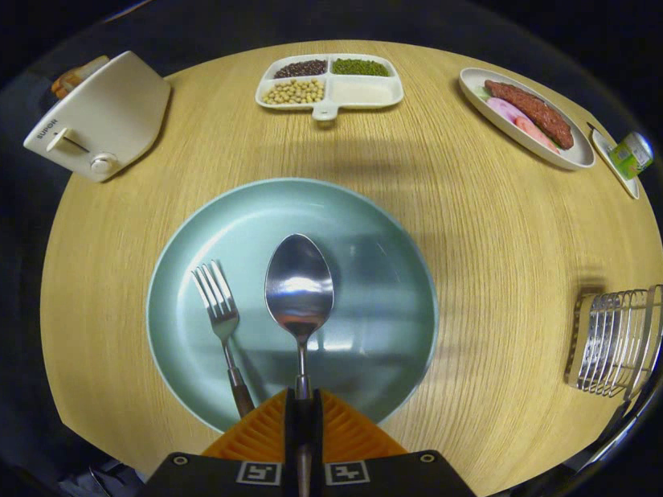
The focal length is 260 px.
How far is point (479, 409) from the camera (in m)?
0.153
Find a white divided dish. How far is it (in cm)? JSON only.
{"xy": [353, 92], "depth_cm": 19.8}
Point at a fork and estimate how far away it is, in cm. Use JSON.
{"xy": [214, 290], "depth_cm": 19.2}
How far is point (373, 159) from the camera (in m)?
0.197
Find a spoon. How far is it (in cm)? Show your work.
Position in the image: (300, 282)
Endpoints: (272, 316), (328, 316)
Size in pixels = 328 - 272 = 56 px
True size ≈ 3.3 cm
Depth = focal length * true size / size in pixels = 260 * 3.3 / 56 = 15.3 cm
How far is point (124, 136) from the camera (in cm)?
19.7
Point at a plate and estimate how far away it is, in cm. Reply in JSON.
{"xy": [371, 347], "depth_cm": 16.9}
